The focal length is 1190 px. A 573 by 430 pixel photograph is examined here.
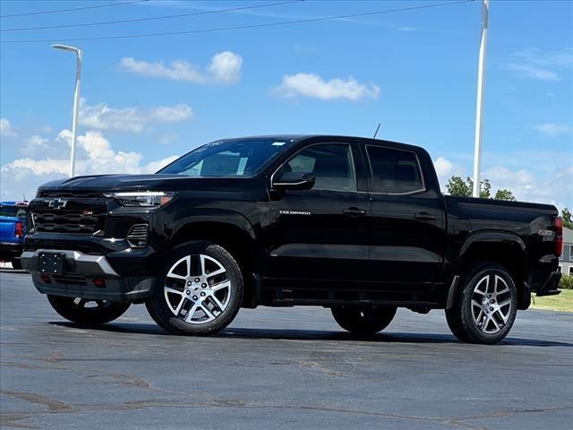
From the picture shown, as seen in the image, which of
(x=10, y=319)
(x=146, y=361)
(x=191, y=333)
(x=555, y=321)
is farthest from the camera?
(x=555, y=321)

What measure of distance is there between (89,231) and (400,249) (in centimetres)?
301

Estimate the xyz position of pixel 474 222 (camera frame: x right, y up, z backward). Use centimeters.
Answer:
(189, -8, -1191)

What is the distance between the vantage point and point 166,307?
401 inches

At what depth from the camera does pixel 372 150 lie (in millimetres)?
11656

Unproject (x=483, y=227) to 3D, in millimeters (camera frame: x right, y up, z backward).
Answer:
(1991, -122, -11969)

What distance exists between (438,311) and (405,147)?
10.2m

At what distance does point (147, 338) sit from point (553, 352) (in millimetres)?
4041

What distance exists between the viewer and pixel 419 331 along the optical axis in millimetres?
14219

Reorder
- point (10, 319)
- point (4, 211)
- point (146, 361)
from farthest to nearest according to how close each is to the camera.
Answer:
point (4, 211), point (10, 319), point (146, 361)

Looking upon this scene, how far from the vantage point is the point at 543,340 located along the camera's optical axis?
1371 centimetres

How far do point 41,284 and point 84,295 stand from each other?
714mm

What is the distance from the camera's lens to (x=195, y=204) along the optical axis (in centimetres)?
1029

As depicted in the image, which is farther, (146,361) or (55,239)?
(55,239)

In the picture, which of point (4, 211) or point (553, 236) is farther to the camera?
point (4, 211)

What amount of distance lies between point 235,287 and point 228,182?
0.93 meters

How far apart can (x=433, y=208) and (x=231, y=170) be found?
2061 millimetres

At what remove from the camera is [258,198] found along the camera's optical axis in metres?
10.6

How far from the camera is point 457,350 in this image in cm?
1079

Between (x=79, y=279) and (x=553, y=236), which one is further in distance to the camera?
(x=553, y=236)

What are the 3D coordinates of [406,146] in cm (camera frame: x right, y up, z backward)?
(121, 69, -1204)

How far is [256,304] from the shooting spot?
1071 cm

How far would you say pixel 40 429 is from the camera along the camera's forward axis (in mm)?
5871
